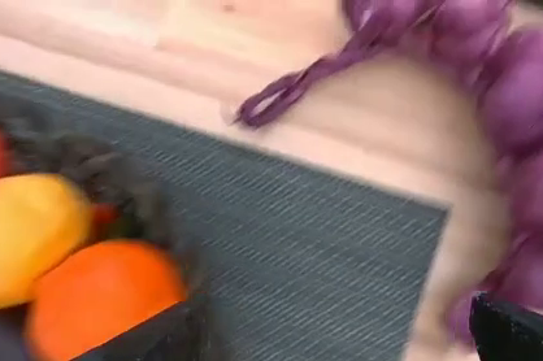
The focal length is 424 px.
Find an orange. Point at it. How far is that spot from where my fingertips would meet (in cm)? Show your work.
Where the fingertips would meet: at (349, 308), depth ≈ 10.9 cm
Orange: at (104, 299), depth ≈ 18.6 cm
Forward = object depth - fingertip depth = 18.6 - 10.9 = 7.7 cm
Right of the fingertips ≈ -10.0 cm
Down from the fingertips ≈ 0.9 cm
Total distance = √(forward² + right² + down²) = √(7.7² + (-10.0)² + 0.9²) = 12.7 cm
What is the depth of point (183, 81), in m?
0.319
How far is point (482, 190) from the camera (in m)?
0.310
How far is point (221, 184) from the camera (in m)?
0.317
